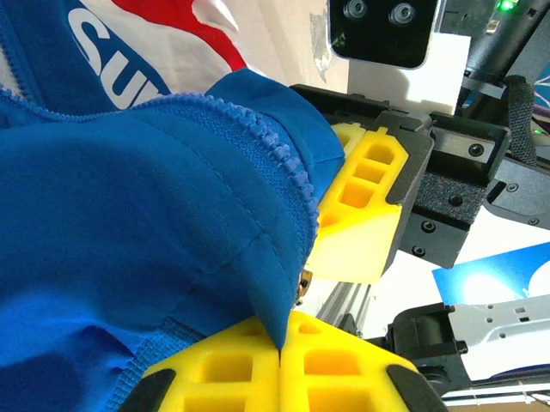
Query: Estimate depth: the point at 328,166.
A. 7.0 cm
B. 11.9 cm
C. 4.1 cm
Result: B. 11.9 cm
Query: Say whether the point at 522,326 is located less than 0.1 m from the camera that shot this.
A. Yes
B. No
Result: B. No
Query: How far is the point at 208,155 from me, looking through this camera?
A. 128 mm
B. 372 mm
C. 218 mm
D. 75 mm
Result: D. 75 mm
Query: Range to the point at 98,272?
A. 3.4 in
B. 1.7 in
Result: A. 3.4 in
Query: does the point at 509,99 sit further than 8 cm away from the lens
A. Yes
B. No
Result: A. Yes
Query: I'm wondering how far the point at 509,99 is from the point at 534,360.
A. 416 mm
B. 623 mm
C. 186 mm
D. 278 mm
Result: D. 278 mm
